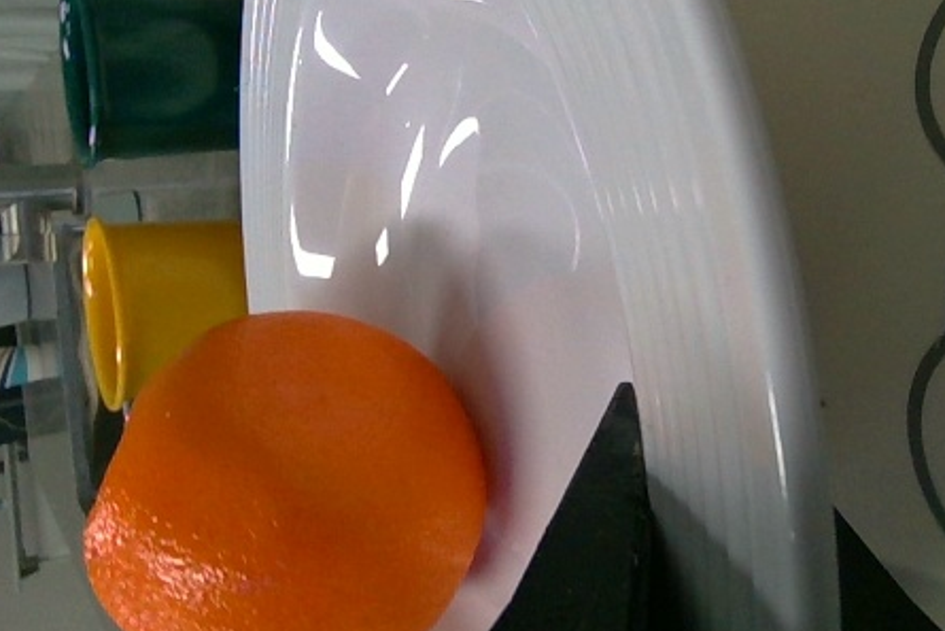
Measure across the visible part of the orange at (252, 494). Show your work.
True size ≈ 6.8 cm
Endpoints: (121, 440), (461, 581)
Size in the image = √((461 − 121)² + (581 − 440)²) = 368 px
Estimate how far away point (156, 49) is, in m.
0.318
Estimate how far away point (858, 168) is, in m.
0.129
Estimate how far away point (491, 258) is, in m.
0.168
